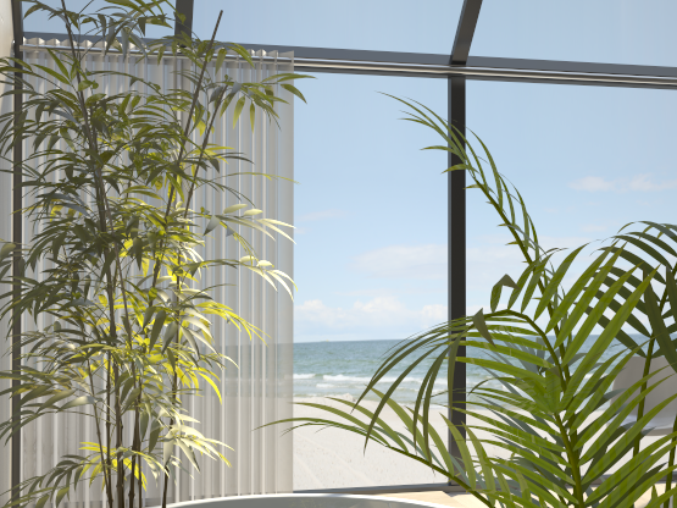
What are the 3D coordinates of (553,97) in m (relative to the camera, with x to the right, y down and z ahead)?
(3.16, -2.31, 15.74)

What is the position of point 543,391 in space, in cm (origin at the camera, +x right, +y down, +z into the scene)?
(23, 15, 120)

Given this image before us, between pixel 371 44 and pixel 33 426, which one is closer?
pixel 33 426

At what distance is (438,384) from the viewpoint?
51.5 feet

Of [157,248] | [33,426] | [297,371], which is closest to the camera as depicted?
[157,248]

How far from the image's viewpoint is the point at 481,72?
520 centimetres

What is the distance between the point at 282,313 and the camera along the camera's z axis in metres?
5.03

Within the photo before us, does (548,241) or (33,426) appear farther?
(548,241)

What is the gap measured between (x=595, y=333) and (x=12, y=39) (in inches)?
481

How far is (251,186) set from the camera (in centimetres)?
498

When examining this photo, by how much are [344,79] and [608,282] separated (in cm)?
1425

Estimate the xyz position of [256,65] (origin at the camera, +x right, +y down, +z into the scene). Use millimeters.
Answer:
(-376, -873, 5036)

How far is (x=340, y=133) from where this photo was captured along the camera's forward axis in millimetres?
15662

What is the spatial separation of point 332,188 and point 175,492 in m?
11.0

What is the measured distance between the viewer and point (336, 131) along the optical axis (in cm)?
1566

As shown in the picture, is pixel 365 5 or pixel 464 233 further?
pixel 365 5

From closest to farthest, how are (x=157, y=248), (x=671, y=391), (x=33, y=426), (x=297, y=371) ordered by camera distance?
(x=157, y=248)
(x=33, y=426)
(x=671, y=391)
(x=297, y=371)

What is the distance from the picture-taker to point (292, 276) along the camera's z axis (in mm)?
4994

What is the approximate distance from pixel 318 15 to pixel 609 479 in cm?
1478

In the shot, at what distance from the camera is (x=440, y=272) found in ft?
51.6

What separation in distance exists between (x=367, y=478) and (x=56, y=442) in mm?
11170

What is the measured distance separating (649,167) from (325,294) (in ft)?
16.7

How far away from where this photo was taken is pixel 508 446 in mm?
1368
